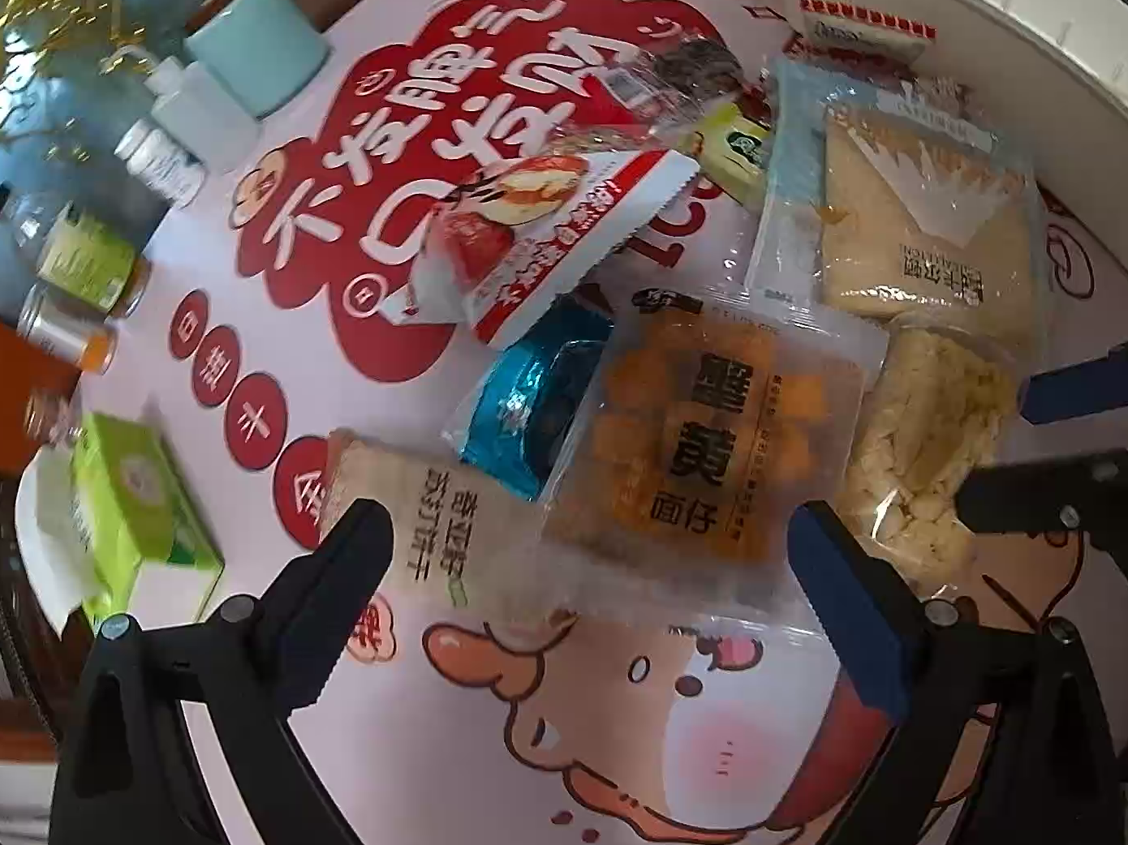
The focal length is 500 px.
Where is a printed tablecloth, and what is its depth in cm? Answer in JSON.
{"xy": [588, 751], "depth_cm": 15.2}
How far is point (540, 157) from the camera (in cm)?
18.1
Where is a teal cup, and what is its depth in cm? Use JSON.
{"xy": [264, 41], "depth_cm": 30.0}
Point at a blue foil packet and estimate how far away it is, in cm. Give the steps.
Pixel: (531, 410)
Edge pixels: (494, 478), (574, 296)
Apparent size = √((574 − 494)² + (478 − 296)²) = 199 px
True size ≈ 7.5 cm
Distance = focal length × true size ÷ apparent size = 500 × 7.5 ÷ 199 = 18.8 cm
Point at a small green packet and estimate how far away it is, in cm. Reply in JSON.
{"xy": [738, 147], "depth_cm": 20.8}
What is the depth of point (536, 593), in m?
0.16
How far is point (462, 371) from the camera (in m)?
0.22
